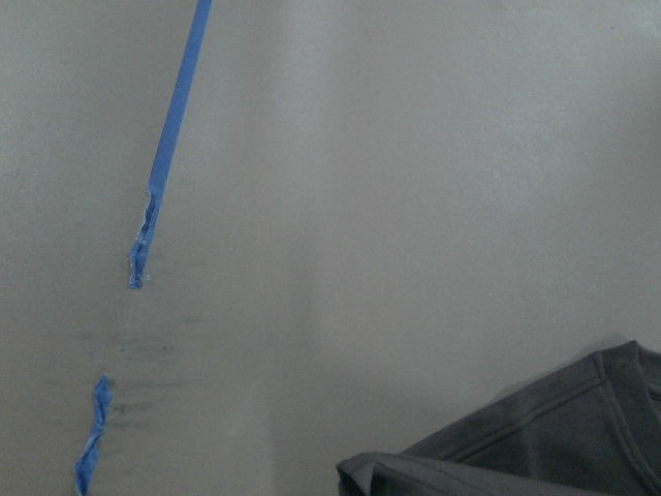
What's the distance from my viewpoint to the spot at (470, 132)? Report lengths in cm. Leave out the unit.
29.6
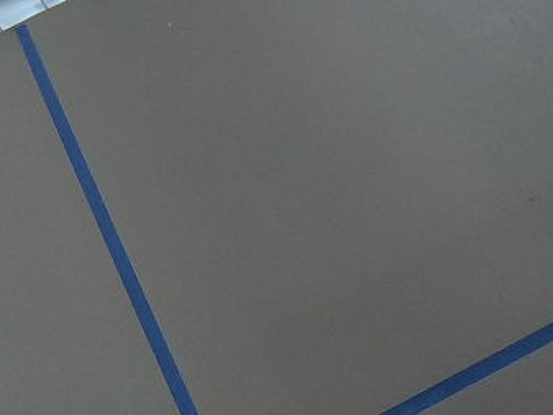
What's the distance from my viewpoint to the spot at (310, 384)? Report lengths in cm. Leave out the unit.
47.2
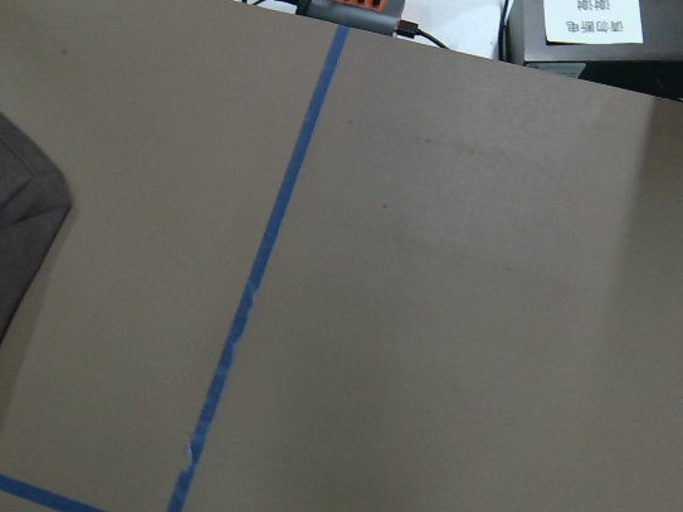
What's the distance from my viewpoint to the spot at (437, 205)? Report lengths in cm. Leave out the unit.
43.0
